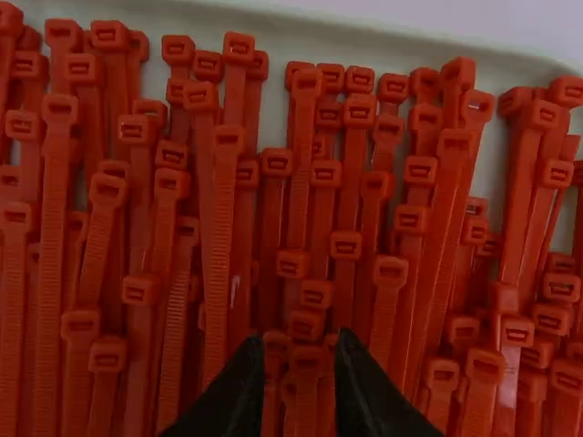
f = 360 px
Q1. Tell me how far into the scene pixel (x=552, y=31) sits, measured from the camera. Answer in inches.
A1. It's 4.8 in away.

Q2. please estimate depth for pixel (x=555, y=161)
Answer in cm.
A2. I'd estimate 10.7 cm.

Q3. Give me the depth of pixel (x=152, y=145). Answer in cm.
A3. Estimated at 10.2 cm.

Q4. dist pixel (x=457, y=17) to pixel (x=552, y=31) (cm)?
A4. Close to 3.4 cm.

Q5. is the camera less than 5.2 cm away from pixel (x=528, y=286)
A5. No.

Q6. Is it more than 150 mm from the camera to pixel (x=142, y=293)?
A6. No.

